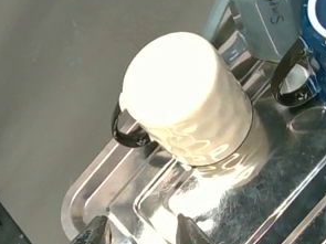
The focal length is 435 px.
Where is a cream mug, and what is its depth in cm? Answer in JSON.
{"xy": [187, 97], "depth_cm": 31.9}
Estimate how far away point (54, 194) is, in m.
0.463
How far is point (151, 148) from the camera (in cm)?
42.5
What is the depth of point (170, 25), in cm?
46.8
